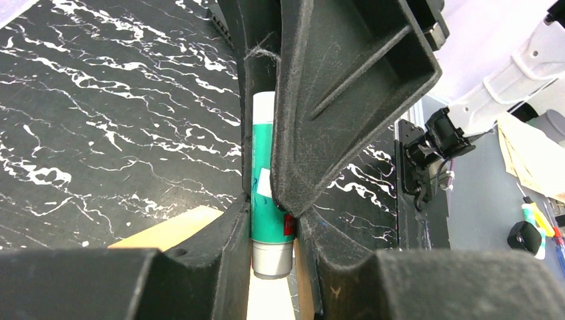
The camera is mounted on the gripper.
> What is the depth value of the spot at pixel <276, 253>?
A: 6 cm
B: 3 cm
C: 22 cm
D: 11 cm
D
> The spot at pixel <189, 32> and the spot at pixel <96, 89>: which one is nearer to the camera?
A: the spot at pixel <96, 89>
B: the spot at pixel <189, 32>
A
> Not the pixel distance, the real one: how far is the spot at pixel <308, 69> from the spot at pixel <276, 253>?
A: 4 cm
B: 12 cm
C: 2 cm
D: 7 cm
D
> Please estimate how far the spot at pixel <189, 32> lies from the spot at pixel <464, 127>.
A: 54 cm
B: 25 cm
A
